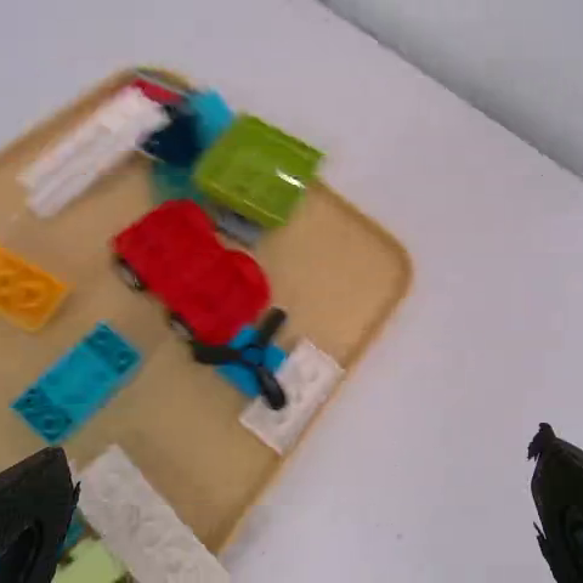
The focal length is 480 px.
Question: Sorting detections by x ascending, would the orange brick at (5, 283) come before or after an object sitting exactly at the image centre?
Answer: before

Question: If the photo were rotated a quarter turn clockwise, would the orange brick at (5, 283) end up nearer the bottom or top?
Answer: top

